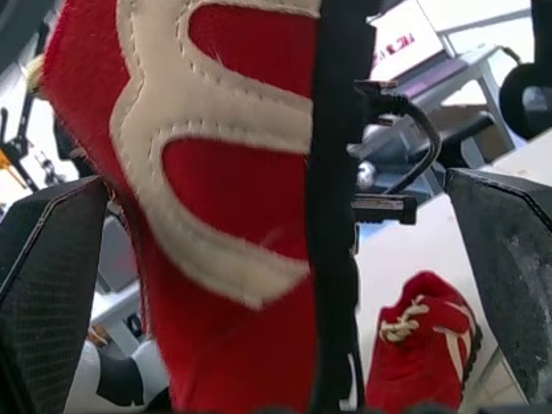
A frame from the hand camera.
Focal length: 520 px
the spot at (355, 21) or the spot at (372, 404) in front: The spot at (355, 21)
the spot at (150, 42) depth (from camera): 97 millimetres
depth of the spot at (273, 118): 101 millimetres
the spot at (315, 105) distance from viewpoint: 103 millimetres
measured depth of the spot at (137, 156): 102 millimetres
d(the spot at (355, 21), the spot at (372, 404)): 358 millimetres
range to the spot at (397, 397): 388 millimetres
